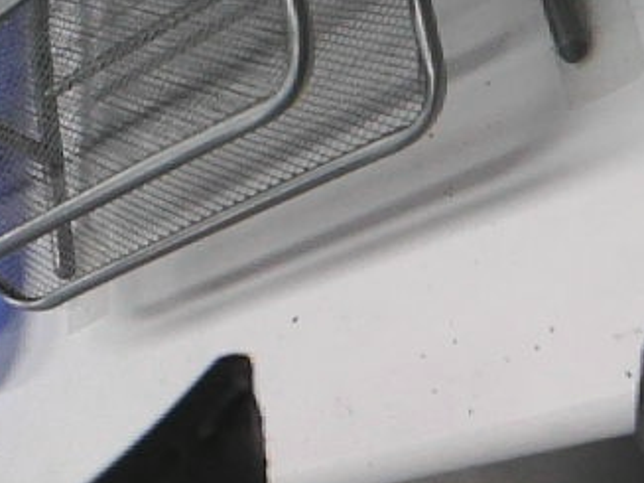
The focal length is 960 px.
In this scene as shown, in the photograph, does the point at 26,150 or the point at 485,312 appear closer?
the point at 485,312

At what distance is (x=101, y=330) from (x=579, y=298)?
25.6cm

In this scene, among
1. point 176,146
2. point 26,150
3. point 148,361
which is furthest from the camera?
point 148,361

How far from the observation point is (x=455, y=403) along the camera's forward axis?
1.035 ft

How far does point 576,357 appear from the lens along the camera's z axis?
28.6cm

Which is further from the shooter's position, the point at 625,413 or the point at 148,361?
the point at 148,361

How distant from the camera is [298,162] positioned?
324 mm

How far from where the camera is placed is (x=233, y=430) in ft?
0.331

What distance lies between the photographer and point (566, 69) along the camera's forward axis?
30.1cm

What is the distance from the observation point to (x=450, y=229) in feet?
1.073

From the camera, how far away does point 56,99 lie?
0.402m

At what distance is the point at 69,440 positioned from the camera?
0.474 metres

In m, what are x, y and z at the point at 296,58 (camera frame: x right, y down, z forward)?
(-0.006, -0.043, 0.228)

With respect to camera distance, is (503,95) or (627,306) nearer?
(627,306)

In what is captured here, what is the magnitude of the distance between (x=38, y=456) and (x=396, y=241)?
23.6cm

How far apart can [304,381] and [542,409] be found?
0.342 ft

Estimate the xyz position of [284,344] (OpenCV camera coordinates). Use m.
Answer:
(-0.014, 0.039, 0.378)

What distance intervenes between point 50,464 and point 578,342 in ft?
0.946

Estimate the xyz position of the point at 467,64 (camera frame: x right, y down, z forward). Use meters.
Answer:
(0.051, -0.062, 0.332)

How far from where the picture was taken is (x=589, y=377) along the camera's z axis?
282 millimetres

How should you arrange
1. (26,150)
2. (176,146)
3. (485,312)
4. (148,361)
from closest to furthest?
(176,146)
(485,312)
(26,150)
(148,361)

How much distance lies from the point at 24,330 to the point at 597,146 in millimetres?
334

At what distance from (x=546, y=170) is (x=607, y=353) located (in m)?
0.061
